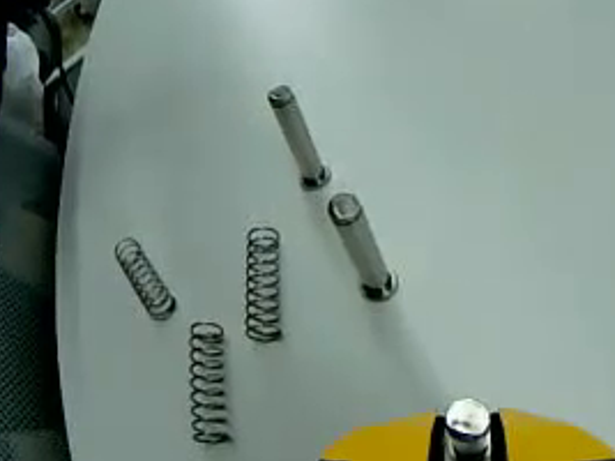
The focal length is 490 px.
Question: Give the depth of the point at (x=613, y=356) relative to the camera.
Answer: Somewhere near 6.2 in.

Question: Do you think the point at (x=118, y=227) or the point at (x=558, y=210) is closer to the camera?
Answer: Should be the point at (x=558, y=210).

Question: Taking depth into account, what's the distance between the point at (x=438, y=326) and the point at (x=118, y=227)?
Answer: My estimate is 7.9 in.

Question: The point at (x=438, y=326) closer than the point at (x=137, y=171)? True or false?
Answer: True.

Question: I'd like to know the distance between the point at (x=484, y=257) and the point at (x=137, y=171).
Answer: 9.0 in

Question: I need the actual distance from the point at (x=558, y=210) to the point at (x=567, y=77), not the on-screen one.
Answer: Around 3.9 in, point to point.

